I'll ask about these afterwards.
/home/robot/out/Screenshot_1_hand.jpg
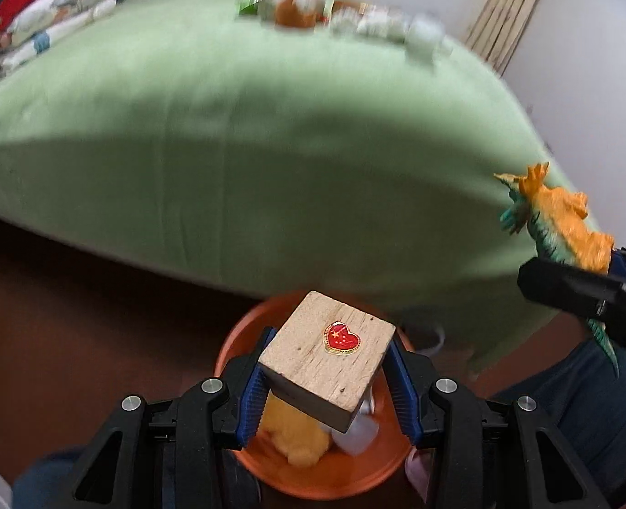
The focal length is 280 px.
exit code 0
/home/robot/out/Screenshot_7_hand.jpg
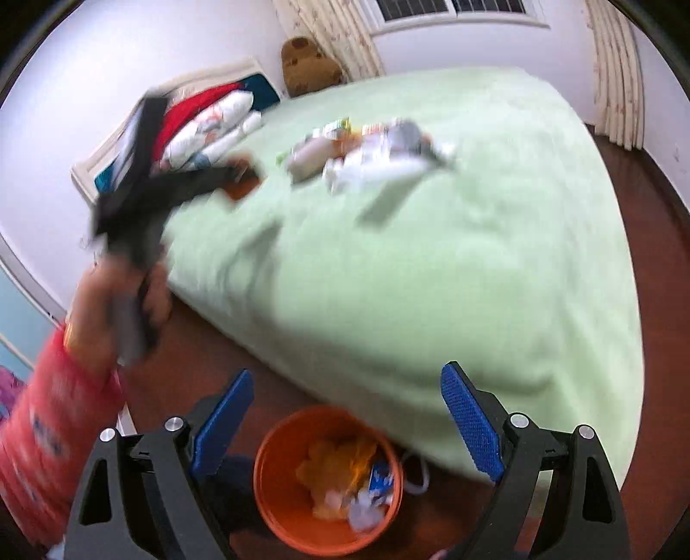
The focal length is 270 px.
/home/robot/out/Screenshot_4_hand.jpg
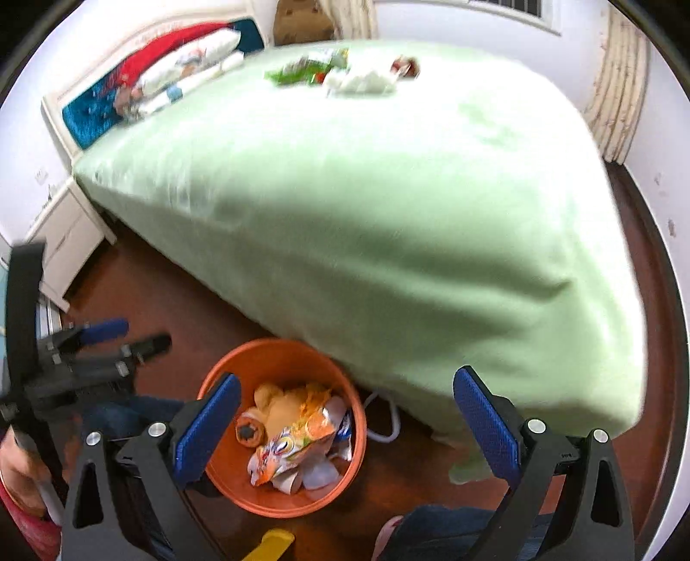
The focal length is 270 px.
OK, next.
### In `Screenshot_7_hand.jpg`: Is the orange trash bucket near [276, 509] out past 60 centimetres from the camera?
no

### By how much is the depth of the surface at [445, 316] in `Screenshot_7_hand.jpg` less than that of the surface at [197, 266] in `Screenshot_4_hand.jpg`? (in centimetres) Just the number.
22.1

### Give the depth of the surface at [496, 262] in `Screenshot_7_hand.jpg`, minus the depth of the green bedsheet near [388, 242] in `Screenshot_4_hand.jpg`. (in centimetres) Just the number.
2.1

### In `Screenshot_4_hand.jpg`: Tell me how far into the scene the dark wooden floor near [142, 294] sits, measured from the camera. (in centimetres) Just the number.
81.5

